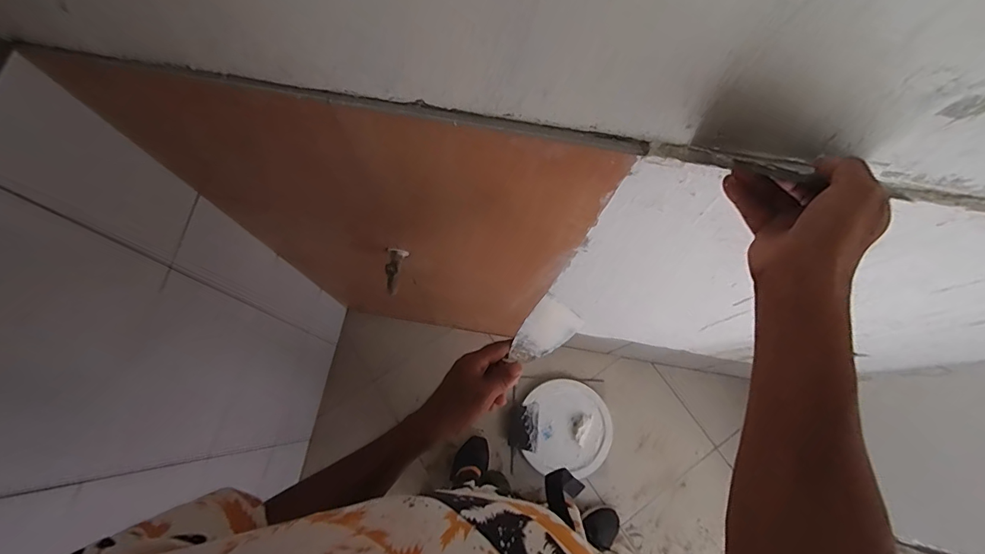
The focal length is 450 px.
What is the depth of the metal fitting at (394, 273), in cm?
80.8
